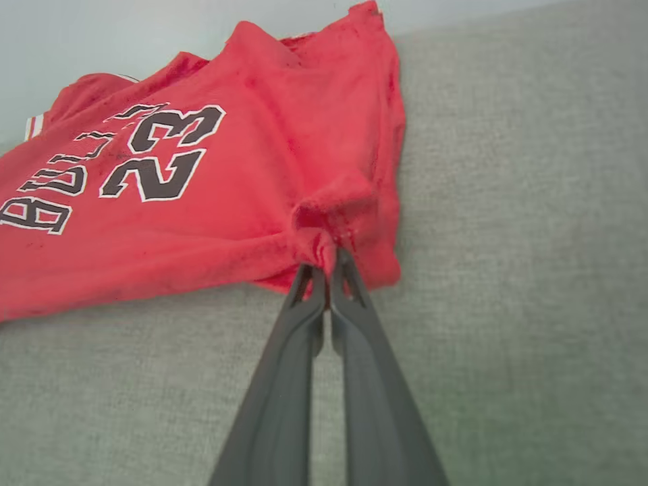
[request] If you measured straight from the point at (x=488, y=391) to the point at (x=89, y=56) with a ruler, what would you get? (Unit: metres)
[reply] The actual distance between the point at (x=488, y=391) and the point at (x=89, y=56) is close to 0.591m.
[request] Checking: how far is the point at (x=510, y=425) from the point at (x=549, y=371)? (Unit: metres)
[reply] The direct distance between the point at (x=510, y=425) and the point at (x=549, y=371) works out to 0.022m.
[request] In this image, which is closer: the point at (x=549, y=371) or the point at (x=89, y=56)?
[reply] Weighing the point at (x=549, y=371) against the point at (x=89, y=56) for camera distance, the nearer is the point at (x=549, y=371).
[request] What's the 3D distance the point at (x=57, y=399) to the point at (x=598, y=389)? (Unit: metres)
[reply] The vector from the point at (x=57, y=399) to the point at (x=598, y=389) has a length of 0.226m.
[request] Identify whichever of the point at (x=36, y=349) and the point at (x=488, y=391) lies farther from the camera.
[reply] In terms of distance to the camera, between the point at (x=36, y=349) and the point at (x=488, y=391) the larger belongs to the point at (x=36, y=349).
[request] Need to know how much deeper the point at (x=57, y=399) is than the point at (x=510, y=425). (Unit: metres)
[reply] With the point at (x=510, y=425) set to zero depth, the point at (x=57, y=399) sits at 0.053m.
